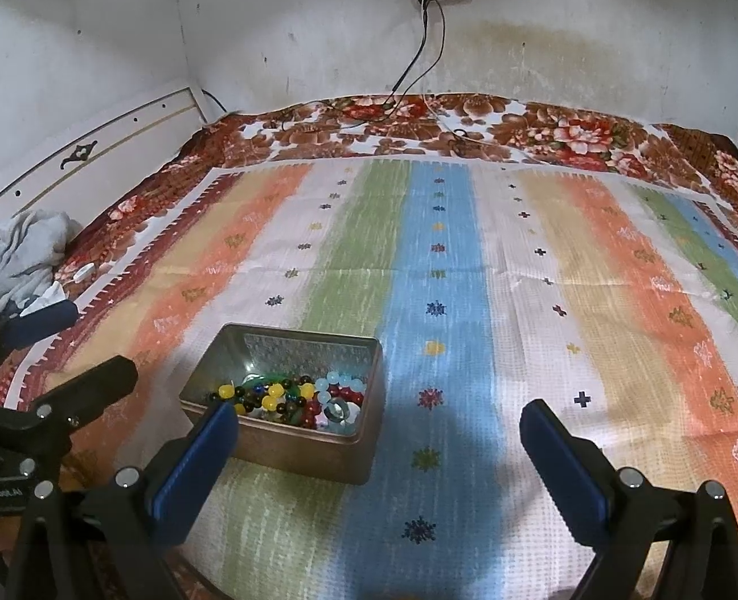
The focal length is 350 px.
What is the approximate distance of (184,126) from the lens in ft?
3.534

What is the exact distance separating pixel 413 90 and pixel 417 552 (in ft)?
3.935

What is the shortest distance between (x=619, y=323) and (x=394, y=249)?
1.013ft

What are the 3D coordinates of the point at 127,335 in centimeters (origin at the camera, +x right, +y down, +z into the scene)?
(-32.3, 4.5, 38.5)

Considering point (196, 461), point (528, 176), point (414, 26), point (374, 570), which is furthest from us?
point (414, 26)

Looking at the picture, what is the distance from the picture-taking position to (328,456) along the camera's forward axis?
21.6 cm

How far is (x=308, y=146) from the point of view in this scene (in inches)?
34.66

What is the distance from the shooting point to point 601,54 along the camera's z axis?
0.719 m

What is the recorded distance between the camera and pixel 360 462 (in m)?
0.221

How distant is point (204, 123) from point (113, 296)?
1.007 metres

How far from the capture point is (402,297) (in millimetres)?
401

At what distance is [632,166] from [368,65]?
0.880 metres

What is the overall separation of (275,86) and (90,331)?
1.094 metres

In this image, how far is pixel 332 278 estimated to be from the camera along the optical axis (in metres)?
0.442

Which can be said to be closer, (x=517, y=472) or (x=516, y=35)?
(x=517, y=472)

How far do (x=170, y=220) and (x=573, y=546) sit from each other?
831 mm

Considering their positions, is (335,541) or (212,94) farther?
(212,94)

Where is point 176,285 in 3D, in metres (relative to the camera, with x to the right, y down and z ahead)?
(-0.287, -0.023, 0.467)

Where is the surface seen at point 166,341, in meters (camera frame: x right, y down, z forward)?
(-0.244, 0.048, 0.369)

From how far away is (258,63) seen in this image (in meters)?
1.042

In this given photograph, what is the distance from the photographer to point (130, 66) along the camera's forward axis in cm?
81.2

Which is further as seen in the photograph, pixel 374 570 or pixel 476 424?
pixel 476 424

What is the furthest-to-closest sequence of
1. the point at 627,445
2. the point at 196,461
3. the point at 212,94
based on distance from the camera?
1. the point at 212,94
2. the point at 627,445
3. the point at 196,461
